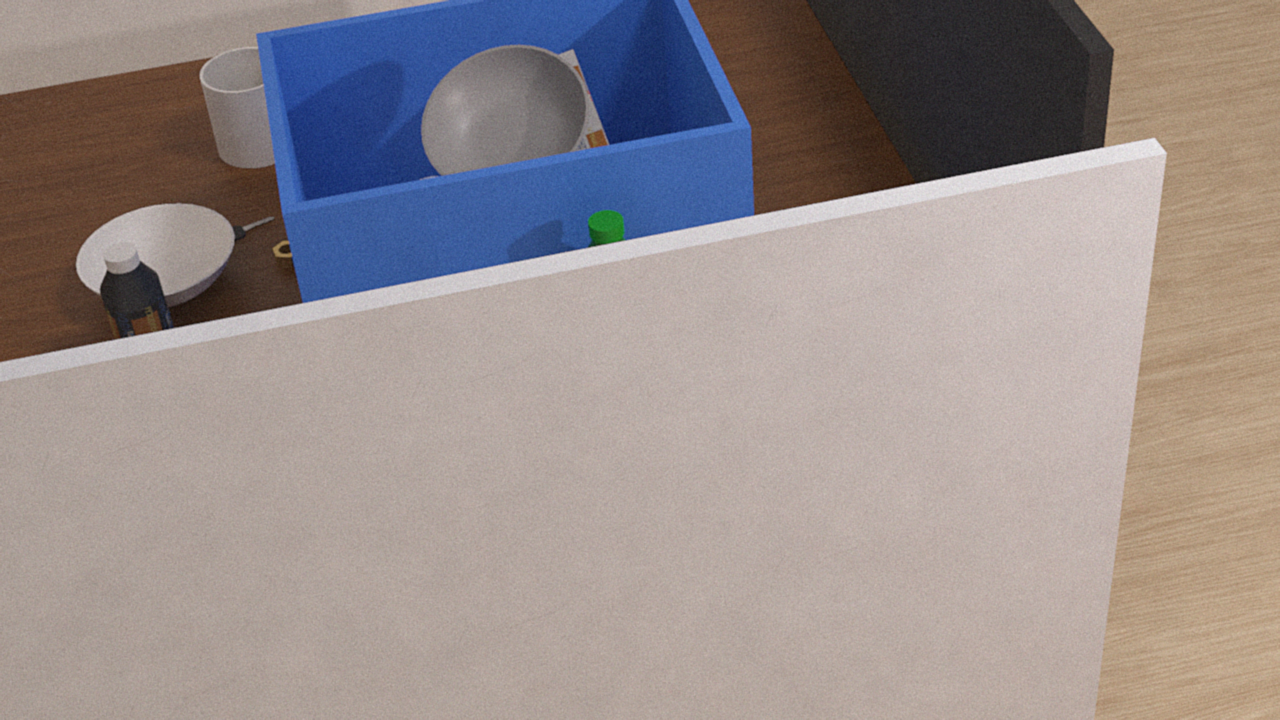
Give me the range from the camera to the bowl near <504, 110>. (in metres) Answer in a sentence.

The camera sees the bowl near <504, 110> at a depth of 1.79 m.

I'd like to know how much farther the spot at <1166, 298> is than the key near <243, 230> from where the camera is. (in metres) Answer in a sentence.

The additional distance from the camera to the spot at <1166, 298>, beyond the key near <243, 230>, is 0.88 m.

Find the depth of the spot at <662, 54>. (in metres) Answer in a sentence.

The camera is separated from the spot at <662, 54> by 1.95 m.

